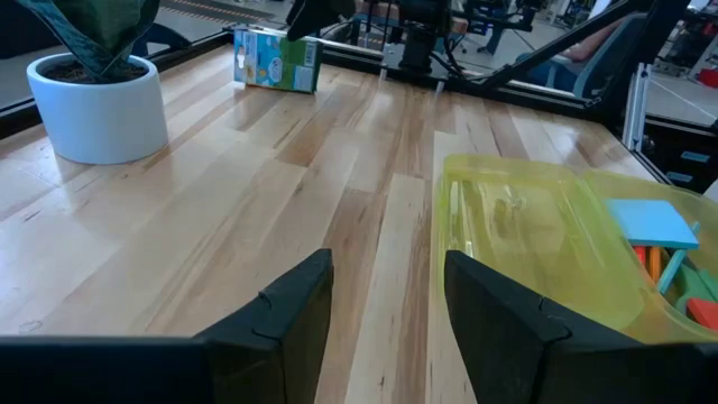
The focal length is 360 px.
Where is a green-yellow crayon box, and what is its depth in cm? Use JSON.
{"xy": [277, 63], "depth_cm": 52.2}
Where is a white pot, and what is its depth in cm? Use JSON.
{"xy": [103, 118], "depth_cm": 30.5}
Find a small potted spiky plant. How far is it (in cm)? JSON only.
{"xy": [93, 84], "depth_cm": 29.6}
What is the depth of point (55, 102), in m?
0.29
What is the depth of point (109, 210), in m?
0.28
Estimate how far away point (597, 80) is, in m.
0.68
